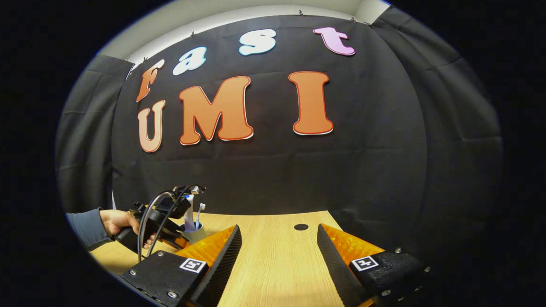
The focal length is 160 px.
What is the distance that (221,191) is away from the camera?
627 millimetres

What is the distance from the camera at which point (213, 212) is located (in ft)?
2.122

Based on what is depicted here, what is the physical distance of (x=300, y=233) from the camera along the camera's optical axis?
0.418 meters

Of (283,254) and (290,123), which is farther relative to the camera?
(290,123)

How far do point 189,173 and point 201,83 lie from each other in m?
0.491

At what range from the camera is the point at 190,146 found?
0.623 m

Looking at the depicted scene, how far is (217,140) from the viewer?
603 mm

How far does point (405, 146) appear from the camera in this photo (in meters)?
0.488

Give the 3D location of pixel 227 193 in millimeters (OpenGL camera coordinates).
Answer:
(-203, -197, -625)

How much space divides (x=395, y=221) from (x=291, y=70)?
3.008 ft

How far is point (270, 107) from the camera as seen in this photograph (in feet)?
1.857

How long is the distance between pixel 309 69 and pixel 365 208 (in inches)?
28.42

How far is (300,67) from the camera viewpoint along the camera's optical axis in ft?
1.787

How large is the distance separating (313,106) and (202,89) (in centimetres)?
49.8

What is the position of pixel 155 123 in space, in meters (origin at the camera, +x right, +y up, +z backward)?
(-0.655, 0.199, -0.643)

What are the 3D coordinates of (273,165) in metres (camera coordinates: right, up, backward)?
(0.000, -0.053, -0.588)

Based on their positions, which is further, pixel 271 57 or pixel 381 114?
pixel 271 57

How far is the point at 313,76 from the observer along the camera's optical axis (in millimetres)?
539

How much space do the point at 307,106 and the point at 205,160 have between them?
1.616ft

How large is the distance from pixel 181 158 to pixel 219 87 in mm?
413

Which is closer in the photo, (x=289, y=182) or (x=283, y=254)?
(x=283, y=254)
